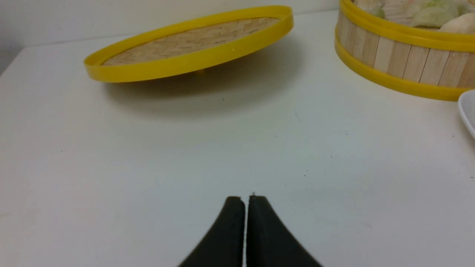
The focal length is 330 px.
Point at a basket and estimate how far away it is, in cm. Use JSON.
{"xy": [416, 60], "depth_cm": 35.4}
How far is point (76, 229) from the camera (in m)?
0.270
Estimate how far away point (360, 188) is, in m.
0.281
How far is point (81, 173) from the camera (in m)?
0.317
